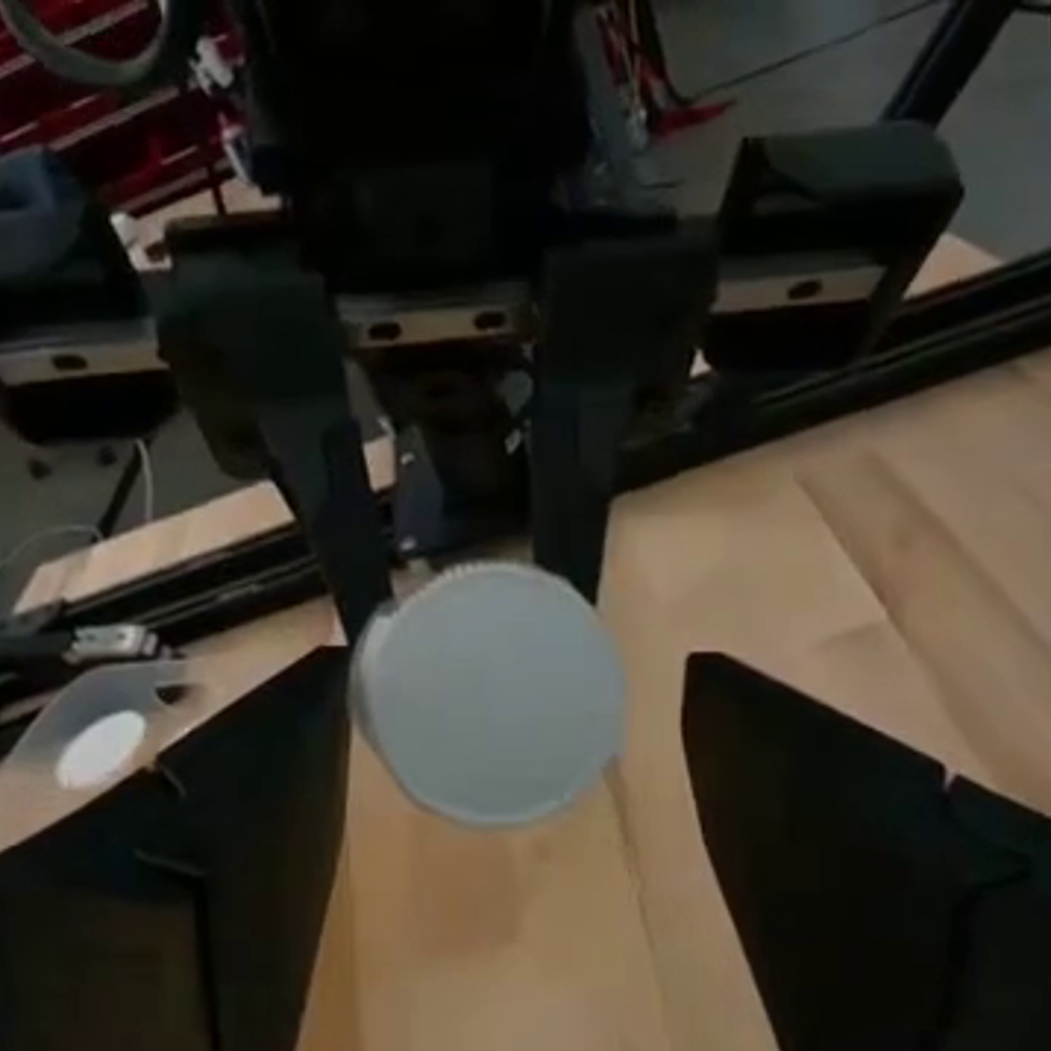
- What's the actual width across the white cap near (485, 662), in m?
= 0.024
